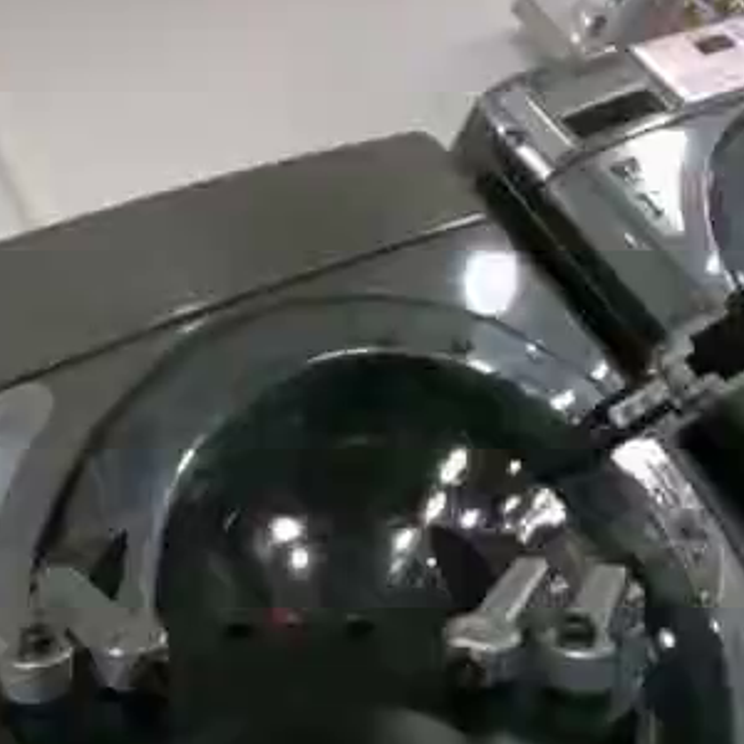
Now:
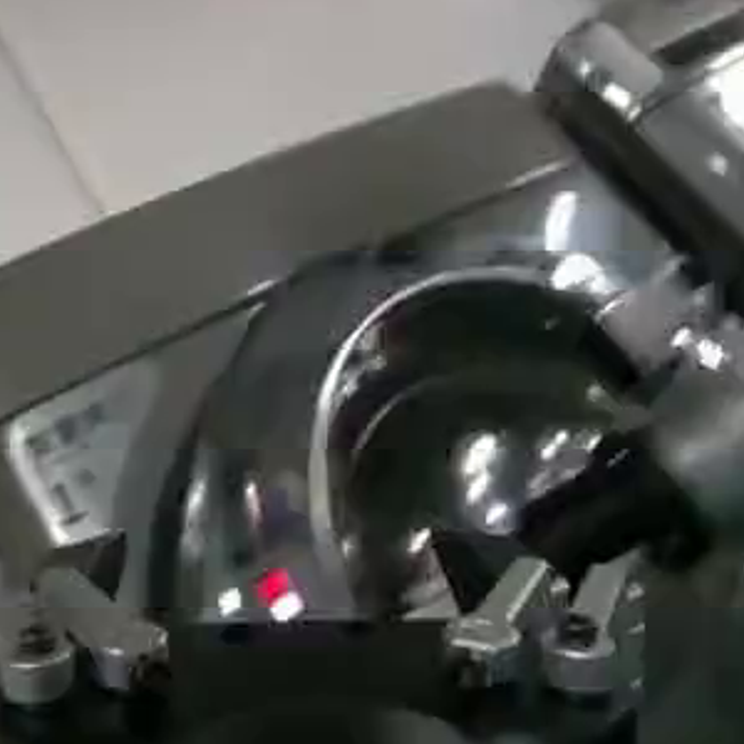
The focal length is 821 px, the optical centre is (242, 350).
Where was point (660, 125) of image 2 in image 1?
[567, 188]
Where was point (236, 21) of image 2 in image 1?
[183, 49]
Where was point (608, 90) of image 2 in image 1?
[521, 151]
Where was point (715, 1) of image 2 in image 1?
[623, 77]
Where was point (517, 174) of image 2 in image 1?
[431, 223]
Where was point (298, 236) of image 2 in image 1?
[208, 270]
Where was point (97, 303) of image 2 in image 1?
out of view
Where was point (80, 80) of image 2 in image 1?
[21, 94]
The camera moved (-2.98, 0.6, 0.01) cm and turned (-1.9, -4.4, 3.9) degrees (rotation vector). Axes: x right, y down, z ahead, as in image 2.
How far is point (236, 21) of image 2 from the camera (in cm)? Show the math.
Same point in image 1: (183, 49)
Lens distortion: small
With the camera's turn undone = (183, 49) rotated by (1.9, 4.4, -3.9) degrees = (224, 21)
Disparity in x = 224 − 236 = -12 px
Pixels from centre = 224 − 242 = -18 px
Depth = (focal length × move right − pixels from centre × move ahead) / disparity = (821 × (-2.98) − (-18) × 0.01) / (-12) = (-2446.58 − (-0.18)) / (-12) = -2446.4 / (-12) = 203.9 cm
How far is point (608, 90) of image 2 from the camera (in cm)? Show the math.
Same point in image 1: (521, 151)
Lens distortion: small
With the camera's turn undone = (521, 151) rotated by (1.9, 4.4, -3.9) degrees = (580, 94)
Disparity in x = 580 − 608 = -28 px
Pixels from centre = 580 − 242 = 338 px
Depth = (focal length × move right − pixels from centre × move ahead) / disparity = (821 × (-2.98) − 338 × 0.01) / (-28) = (-2446.58 − 3.38) / (-28) = -2449.96 / (-28) = 87.5 cm
